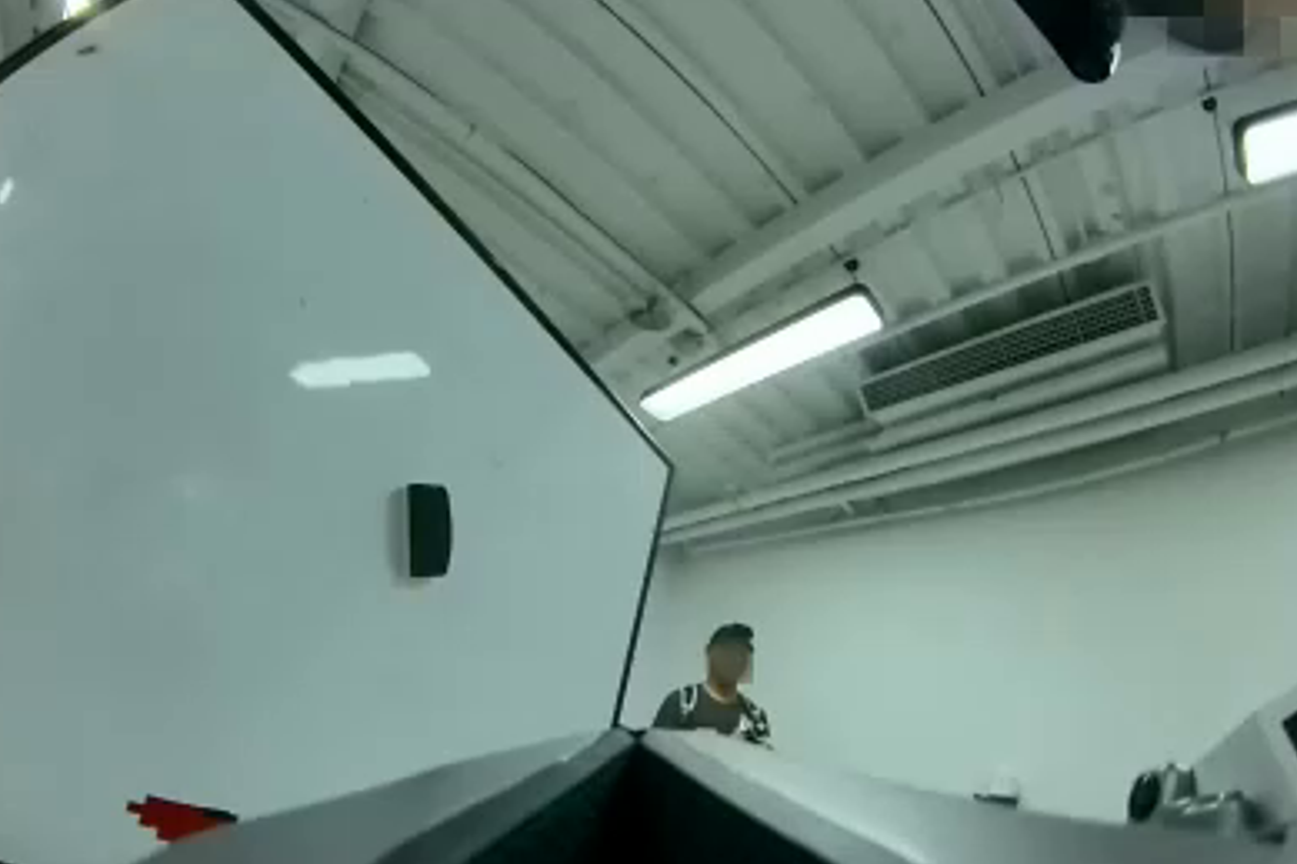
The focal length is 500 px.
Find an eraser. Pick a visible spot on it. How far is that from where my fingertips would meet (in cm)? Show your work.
Where the fingertips would meet: at (679, 725), depth ~ 11.0 cm
Eraser: at (425, 525), depth ~ 55.6 cm
Ahead = object depth - fingertip depth = 55.6 - 11.0 = 44.6 cm
Right of the fingertips ~ -26.3 cm
Down from the fingertips ~ -1.7 cm
Total distance = sqrt(ahead**2 + right**2 + down**2) = sqrt(44.6**2 + (-26.3)**2 + (-1.7)**2) = 51.8 cm
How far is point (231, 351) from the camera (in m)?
0.385
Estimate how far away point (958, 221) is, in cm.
145.0
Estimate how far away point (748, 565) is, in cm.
297.0
